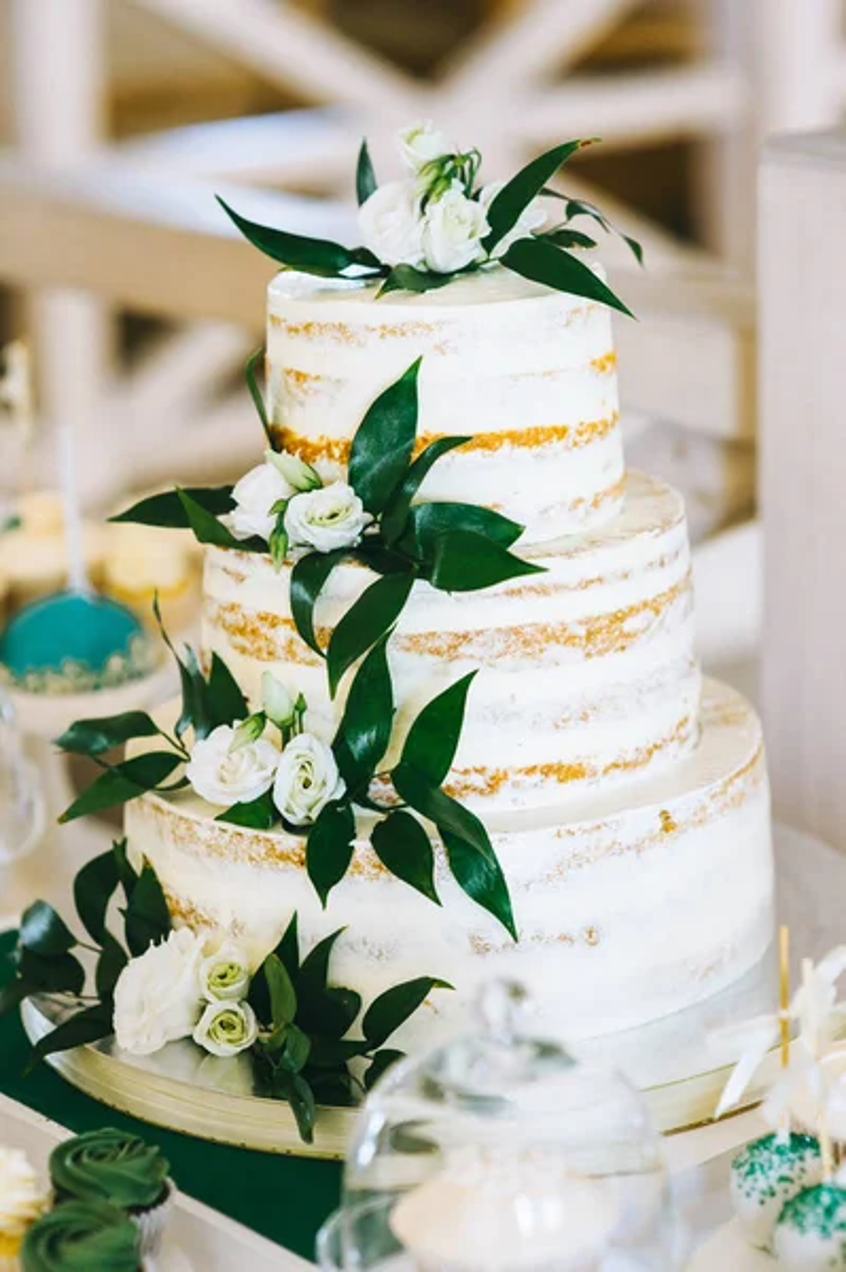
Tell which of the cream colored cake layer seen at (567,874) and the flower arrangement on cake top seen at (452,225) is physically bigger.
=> cream colored cake layer
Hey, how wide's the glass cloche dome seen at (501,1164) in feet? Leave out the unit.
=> 0.4
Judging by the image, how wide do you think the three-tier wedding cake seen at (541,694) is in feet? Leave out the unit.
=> 0.8
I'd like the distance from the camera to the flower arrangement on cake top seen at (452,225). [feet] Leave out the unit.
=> 4.3
